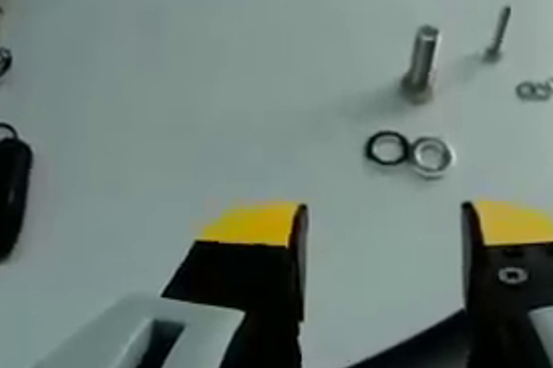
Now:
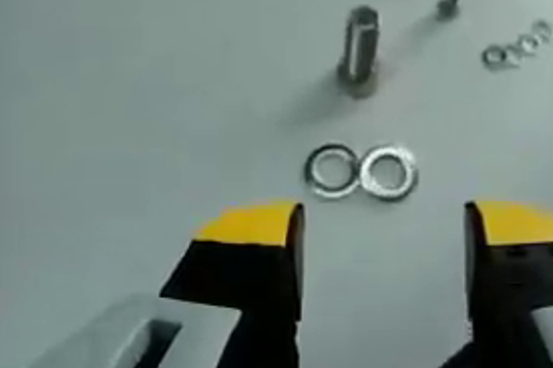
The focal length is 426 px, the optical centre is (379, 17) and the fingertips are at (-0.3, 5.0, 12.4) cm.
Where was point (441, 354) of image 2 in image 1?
[449, 309]
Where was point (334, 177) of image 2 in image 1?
[389, 156]
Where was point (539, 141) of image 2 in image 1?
out of view
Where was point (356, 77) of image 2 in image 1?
[417, 83]
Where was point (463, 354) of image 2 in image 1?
[464, 316]
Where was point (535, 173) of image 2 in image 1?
[549, 178]
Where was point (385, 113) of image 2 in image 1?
[434, 116]
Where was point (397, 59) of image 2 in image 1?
[447, 82]
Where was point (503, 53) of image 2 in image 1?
[534, 88]
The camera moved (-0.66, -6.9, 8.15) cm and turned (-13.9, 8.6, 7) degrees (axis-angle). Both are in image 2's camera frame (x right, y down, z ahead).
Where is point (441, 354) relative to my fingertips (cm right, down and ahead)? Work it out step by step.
Match in image 1: (449, 309)
Lens distortion: too large to triangulate
Depth by eye ≈ 18.2 cm
Right of the camera ≈ 3.5 cm
Down from the camera ≈ 18.9 cm
From the fingertips = (right, down, depth) - fingertips = (3.5, 18.9, 18.2) - (-0.3, 5.0, 12.4) = (3.8, 13.9, 5.8) cm
Between the fingers? no
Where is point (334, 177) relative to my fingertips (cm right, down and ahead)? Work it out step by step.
Match in image 1: (389, 156)
Lens distortion: small
Without the rotation = (389, 156) rotated by (13.9, -8.6, -7) degrees = (336, 50)
Disparity in y = 50 - 177 = -127 px
Pixels from centre = 50 - 17 = 33 px
Depth = (focal length × move down - pixels from centre × move ahead) / disparity = (426 × (-6.9) - 33 × 8.15) / (-127) = (-2939.4 - 268.95) / (-127) = -3208.35 / (-127) = 25.3 cm
Right of the camera ≈ -2.8 cm
Down from the camera ≈ 10.0 cm
From the fingertips = (right, down, depth) - fingertips = (-2.8, 10.0, 25.3) - (-0.3, 5.0, 12.4) = (-2.5, 5.0, 12.9) cm
Between the fingers? no
